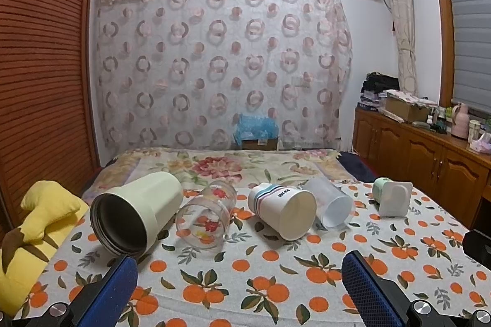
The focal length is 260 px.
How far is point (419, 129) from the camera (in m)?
1.414
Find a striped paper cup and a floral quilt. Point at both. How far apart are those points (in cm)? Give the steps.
Striped paper cup: at (284, 210), depth ≈ 31.8 cm
Floral quilt: at (233, 170), depth ≈ 131.5 cm
Gap across the image ≈ 13.6 cm
Depth gap = 131.5 - 31.8 = 99.7 cm
Distance = √(gap across the image² + depth gap²) = √(13.6² + 99.7²) = 100.6 cm
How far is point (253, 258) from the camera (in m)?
0.310
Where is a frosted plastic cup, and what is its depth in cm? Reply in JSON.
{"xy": [330, 206], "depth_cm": 35.4}
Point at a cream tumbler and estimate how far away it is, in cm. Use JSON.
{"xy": [137, 217], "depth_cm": 26.7}
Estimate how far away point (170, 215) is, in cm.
34.8
